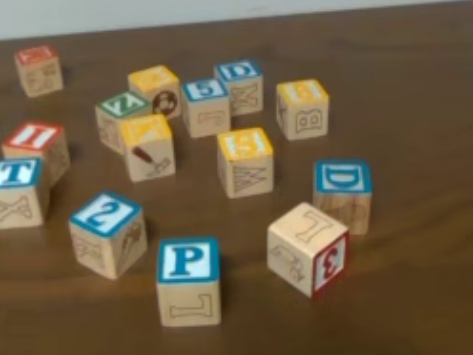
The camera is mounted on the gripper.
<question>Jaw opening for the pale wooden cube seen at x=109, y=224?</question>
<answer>My estimate is 4.4 cm.</answer>
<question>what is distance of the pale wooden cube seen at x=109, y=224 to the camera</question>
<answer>That's 32.6 cm.</answer>
